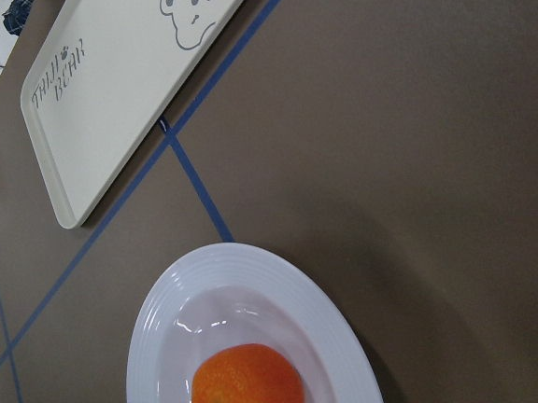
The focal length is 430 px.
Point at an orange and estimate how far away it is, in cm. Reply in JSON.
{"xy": [248, 372], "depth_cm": 26.5}
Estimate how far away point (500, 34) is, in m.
0.240
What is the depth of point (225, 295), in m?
0.312
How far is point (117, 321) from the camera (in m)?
0.433
